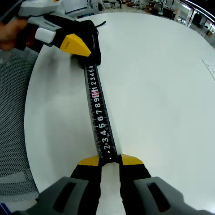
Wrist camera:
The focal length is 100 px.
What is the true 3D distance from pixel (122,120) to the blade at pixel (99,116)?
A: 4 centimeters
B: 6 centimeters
A: 4 centimeters
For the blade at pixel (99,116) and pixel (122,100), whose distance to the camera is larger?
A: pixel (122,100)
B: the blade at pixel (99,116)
A: pixel (122,100)
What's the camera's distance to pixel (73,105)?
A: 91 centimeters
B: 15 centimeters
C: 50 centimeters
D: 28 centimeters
B: 15 centimeters
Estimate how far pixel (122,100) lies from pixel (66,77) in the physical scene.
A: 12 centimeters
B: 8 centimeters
A: 12 centimeters
